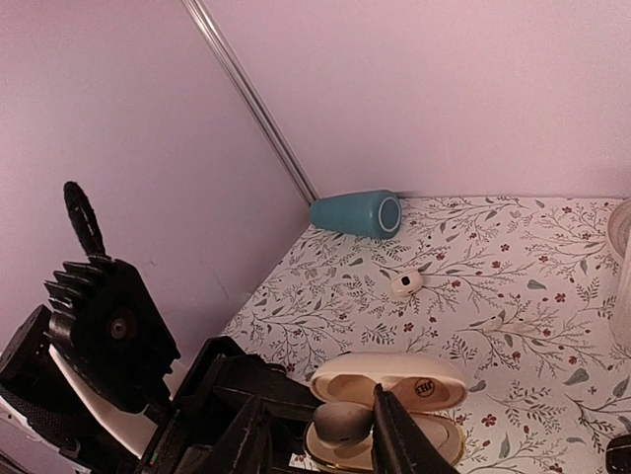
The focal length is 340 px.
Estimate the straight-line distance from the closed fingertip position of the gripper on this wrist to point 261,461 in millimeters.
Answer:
25

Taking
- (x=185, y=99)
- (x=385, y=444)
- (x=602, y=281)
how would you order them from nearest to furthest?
1. (x=385, y=444)
2. (x=602, y=281)
3. (x=185, y=99)

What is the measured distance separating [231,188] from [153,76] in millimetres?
324

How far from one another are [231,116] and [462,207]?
57.4 cm

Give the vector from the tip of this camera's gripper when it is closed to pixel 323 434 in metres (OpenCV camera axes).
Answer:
(0.001, 0.011, 0.000)

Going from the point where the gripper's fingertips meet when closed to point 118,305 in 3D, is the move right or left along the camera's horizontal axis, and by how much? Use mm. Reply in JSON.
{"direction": "left", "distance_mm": 63}

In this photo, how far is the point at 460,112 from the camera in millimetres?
539

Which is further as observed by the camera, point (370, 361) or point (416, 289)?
point (416, 289)

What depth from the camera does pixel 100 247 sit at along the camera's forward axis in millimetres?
121

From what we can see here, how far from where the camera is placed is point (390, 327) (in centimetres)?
50.7

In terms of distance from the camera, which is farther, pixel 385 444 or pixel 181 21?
pixel 181 21

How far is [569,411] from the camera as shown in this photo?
10.65 inches

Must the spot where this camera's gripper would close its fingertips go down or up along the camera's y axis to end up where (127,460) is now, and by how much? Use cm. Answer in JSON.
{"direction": "down", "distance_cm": 8.5}

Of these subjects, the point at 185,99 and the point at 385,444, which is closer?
the point at 385,444

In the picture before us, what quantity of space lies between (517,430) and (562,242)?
1.012 ft

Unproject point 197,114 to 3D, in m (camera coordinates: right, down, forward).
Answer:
(-0.275, -0.278, 0.710)

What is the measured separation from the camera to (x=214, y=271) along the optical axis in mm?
764

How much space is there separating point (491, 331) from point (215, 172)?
0.652 m

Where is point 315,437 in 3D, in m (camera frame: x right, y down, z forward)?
(0.000, 0.072, 0.104)

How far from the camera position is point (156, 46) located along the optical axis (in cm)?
61.6

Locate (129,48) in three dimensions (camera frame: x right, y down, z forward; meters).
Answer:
(-0.405, -0.402, 0.574)

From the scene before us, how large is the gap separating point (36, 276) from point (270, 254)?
0.571 meters

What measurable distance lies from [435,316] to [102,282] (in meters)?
0.475

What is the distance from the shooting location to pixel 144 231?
64.2cm

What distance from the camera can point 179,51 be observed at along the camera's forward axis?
65.8 cm

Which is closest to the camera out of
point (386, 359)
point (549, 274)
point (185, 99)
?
point (386, 359)

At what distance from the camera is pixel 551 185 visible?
51.4cm
